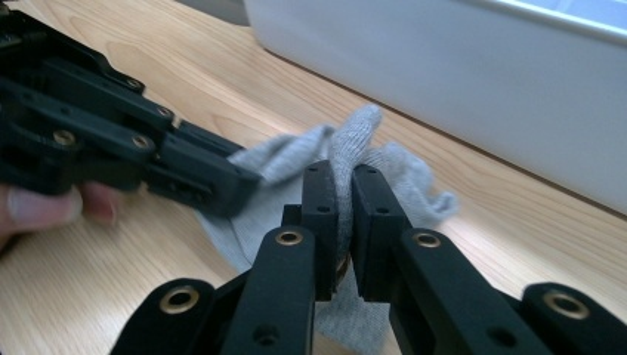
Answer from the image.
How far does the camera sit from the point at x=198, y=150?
Somewhere near 112 millimetres.
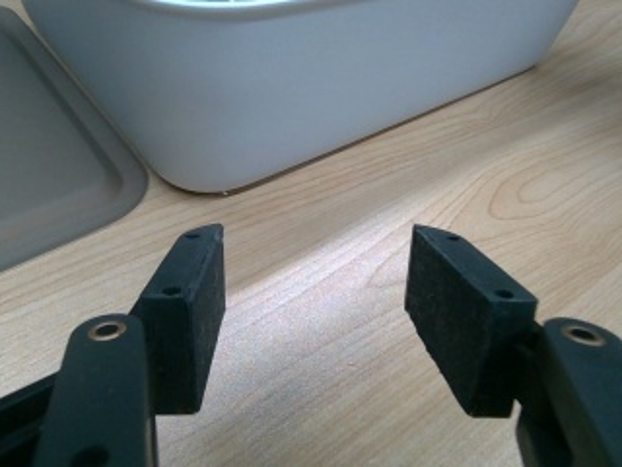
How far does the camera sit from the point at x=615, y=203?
Somewhere near 218 millimetres.
